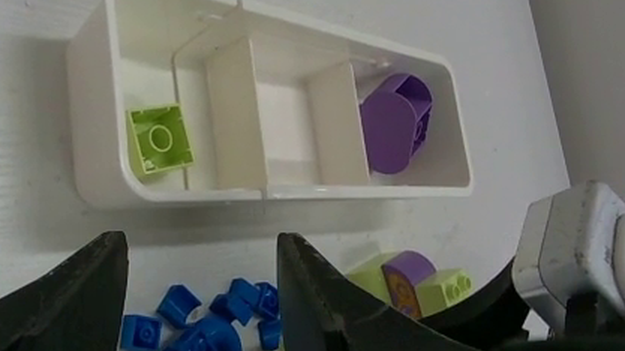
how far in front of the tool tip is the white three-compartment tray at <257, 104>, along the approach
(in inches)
Estimated 5 inches.
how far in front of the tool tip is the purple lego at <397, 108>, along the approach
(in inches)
Estimated 8 inches.
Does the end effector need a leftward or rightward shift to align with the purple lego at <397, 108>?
Should be right.
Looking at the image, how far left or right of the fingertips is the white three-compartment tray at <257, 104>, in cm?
Approximately 2 centimetres right.
